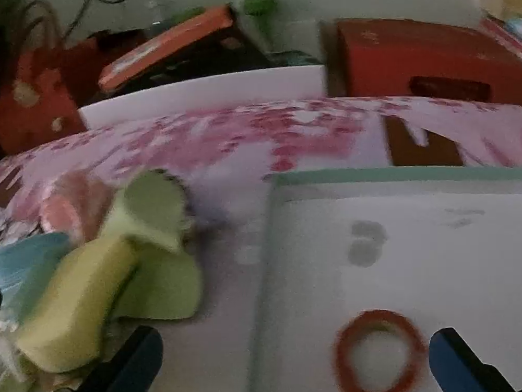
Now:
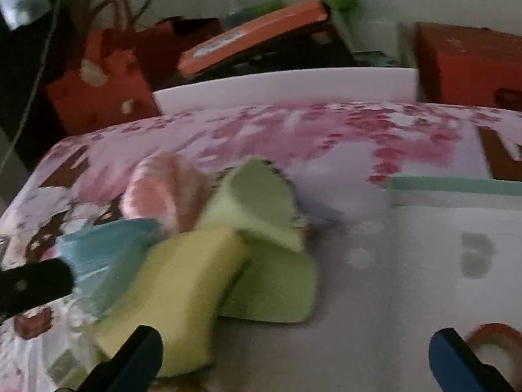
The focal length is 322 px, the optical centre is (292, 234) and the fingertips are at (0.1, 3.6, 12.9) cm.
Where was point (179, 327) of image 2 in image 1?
[72, 327]
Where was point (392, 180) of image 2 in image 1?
[280, 176]
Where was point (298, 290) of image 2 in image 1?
[186, 289]
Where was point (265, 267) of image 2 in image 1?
[157, 269]
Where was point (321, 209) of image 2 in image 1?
[210, 211]
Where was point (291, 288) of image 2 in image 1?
[179, 287]
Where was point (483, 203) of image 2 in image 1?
[376, 191]
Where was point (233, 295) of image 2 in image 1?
[125, 297]
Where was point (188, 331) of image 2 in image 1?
[79, 330]
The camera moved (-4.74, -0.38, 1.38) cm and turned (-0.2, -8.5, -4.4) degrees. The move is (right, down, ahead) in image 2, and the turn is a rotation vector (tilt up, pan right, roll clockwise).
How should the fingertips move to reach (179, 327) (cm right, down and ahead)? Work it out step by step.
In image 1: (72, 327)
Lens distortion: too large to triangulate
Depth ≈ 13.2 cm
Right of the camera ≈ -5.0 cm
Down from the camera ≈ 4.1 cm
From the fingertips = (right, down, depth) - fingertips = (-5.0, 4.1, 13.2) - (0.1, 3.6, 12.9) = (-5.1, 0.5, 0.3) cm
Between the fingers? no
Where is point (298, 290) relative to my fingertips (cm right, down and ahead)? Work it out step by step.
In image 1: (186, 289)
Lens distortion: too large to triangulate
Depth ≈ 20.1 cm
Right of the camera = (x - centre x) · depth / focal length = (298 - 292) · 20.1 / 322 = 0.4 cm
Down from the camera = (y - centre y) · depth / focal length = (290 - 234) · 20.1 / 322 = 3.5 cm
From the fingertips = (right, down, depth) - fingertips = (0.4, 3.5, 20.1) - (0.1, 3.6, 12.9) = (0.3, -0.1, 7.2) cm
Between the fingers? no
